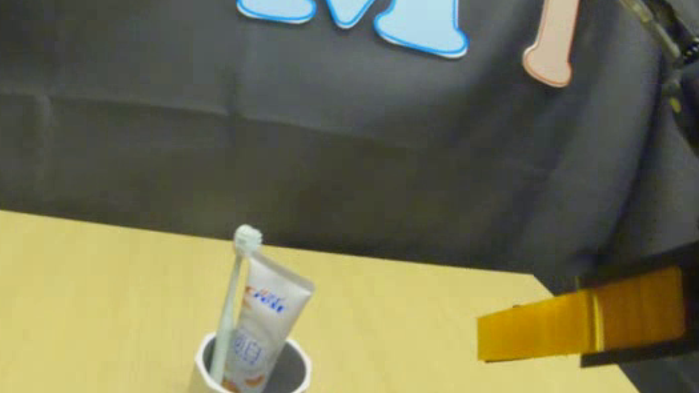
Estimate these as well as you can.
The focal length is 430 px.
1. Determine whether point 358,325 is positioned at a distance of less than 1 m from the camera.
Yes
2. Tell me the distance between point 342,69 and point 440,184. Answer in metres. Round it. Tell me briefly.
Straight line: 0.32 m.
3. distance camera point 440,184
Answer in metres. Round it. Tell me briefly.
Close to 0.86 m.
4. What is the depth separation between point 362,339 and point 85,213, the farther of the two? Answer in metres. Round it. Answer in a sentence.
The gap is 0.17 m.
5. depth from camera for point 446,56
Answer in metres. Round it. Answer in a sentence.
It's 0.76 m away.
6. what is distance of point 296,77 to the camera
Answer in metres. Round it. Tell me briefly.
Roughly 0.72 m.
